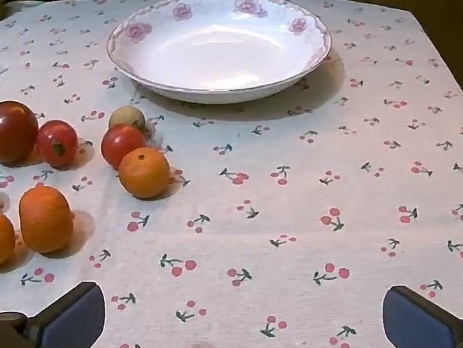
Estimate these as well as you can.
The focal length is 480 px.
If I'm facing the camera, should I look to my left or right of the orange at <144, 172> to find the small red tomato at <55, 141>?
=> Right
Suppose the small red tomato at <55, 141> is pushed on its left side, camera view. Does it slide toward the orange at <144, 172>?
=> Yes
